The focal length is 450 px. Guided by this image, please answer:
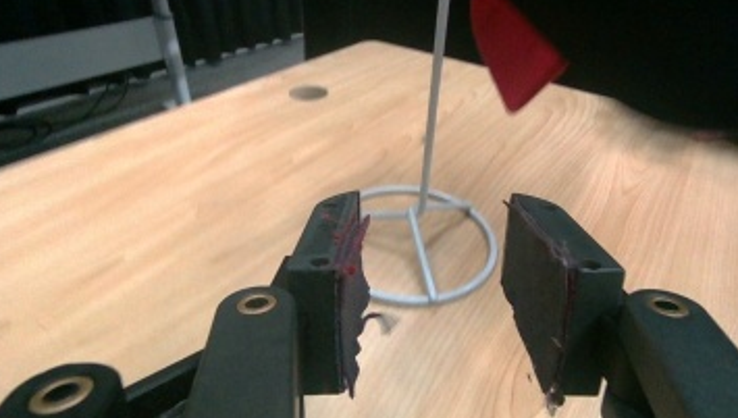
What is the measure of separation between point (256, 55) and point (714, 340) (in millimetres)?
2778

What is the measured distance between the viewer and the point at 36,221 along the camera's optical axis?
0.363 m

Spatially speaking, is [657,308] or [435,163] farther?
[435,163]

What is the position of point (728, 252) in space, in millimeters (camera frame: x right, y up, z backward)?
(287, -35, -342)

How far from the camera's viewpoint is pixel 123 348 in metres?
0.266

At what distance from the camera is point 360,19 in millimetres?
1605

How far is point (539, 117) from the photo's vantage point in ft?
1.788

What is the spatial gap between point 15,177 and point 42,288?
0.548 ft

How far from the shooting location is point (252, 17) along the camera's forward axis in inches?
100.17

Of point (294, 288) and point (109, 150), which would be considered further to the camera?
point (109, 150)

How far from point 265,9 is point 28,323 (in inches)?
103.55

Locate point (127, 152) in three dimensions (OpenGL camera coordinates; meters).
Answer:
(-0.234, 0.054, -0.452)

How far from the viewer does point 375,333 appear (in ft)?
0.903

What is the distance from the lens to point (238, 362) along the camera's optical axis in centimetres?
5.9

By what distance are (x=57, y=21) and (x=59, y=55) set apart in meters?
0.412

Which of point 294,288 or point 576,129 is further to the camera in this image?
point 576,129

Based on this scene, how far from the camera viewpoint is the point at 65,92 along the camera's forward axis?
198.8 centimetres

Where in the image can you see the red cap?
(510, 46)
